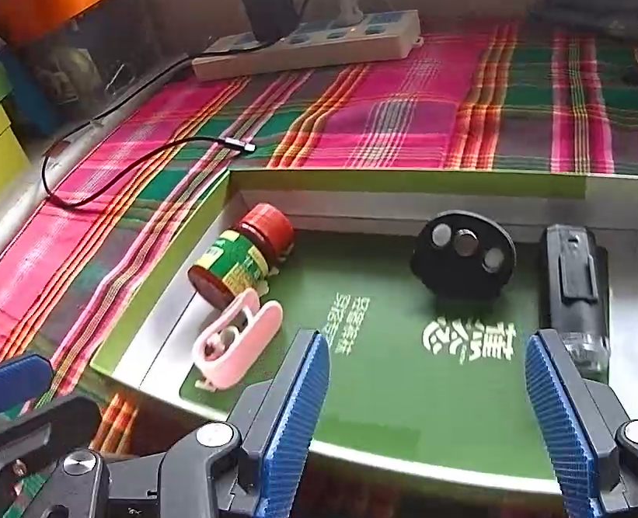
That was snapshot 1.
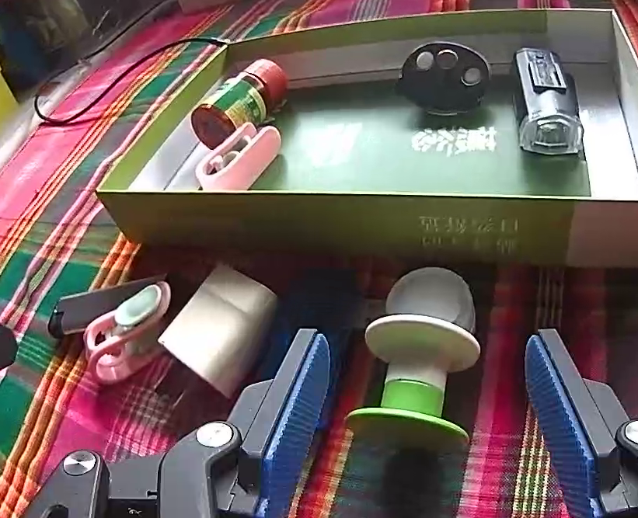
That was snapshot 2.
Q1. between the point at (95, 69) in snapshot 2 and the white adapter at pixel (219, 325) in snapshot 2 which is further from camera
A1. The point at (95, 69) in snapshot 2, it's more distant.

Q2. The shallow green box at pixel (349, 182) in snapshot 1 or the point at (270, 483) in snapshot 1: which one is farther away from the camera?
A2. That would be the shallow green box at pixel (349, 182) in snapshot 1.

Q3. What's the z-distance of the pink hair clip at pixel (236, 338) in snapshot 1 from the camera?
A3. About 217 millimetres.

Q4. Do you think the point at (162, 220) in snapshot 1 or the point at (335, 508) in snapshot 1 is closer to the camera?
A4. The point at (335, 508) in snapshot 1 is nearer.

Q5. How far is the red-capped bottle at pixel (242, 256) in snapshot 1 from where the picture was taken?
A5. I'd say 236 millimetres.

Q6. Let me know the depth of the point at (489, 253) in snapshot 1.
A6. About 203 millimetres.

